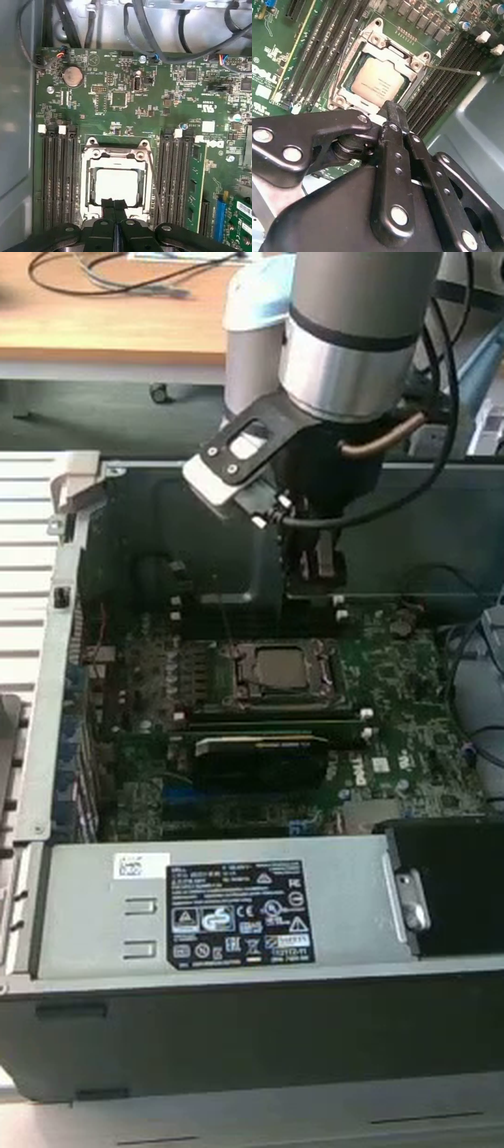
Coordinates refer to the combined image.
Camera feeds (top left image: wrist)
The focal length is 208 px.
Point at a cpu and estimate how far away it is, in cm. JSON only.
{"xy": [116, 183], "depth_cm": 22.2}
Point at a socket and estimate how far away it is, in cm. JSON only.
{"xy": [115, 154], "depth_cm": 22.2}
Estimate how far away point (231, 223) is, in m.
0.205
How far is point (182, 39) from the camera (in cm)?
21.9
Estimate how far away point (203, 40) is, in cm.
22.8
